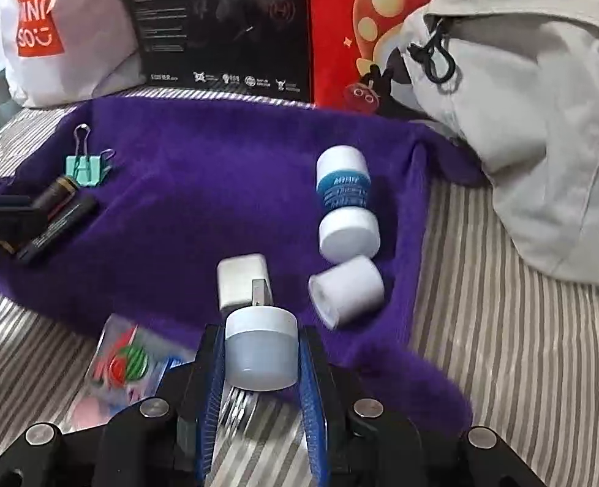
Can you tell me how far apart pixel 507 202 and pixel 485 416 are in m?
0.142

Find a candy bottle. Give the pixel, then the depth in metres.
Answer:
(125,362), 0.152 metres

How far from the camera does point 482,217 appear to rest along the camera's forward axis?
26.2cm

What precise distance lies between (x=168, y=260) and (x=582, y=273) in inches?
11.01

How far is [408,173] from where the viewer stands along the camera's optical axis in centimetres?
26.0

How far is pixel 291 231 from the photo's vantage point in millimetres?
251

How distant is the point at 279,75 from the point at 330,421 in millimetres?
350

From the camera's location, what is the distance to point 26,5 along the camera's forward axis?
272mm

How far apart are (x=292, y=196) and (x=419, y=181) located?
0.092m

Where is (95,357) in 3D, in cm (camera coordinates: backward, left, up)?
(-15.2, 9.4, -5.4)

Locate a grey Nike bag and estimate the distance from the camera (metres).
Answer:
[578,142], 0.156 metres

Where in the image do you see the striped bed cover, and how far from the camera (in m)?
[560, 375], 0.180 m

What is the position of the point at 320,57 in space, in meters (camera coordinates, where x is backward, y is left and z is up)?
(-0.315, -0.022, 0.170)

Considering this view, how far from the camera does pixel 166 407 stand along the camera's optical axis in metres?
0.077

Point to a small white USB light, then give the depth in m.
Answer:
(259, 347), 0.109 m

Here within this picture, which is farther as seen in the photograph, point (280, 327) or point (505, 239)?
point (505, 239)

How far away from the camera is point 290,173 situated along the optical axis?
290 millimetres

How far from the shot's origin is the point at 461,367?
0.191 m

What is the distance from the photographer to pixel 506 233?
252 millimetres

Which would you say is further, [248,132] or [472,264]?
[248,132]

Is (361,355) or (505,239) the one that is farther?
(505,239)
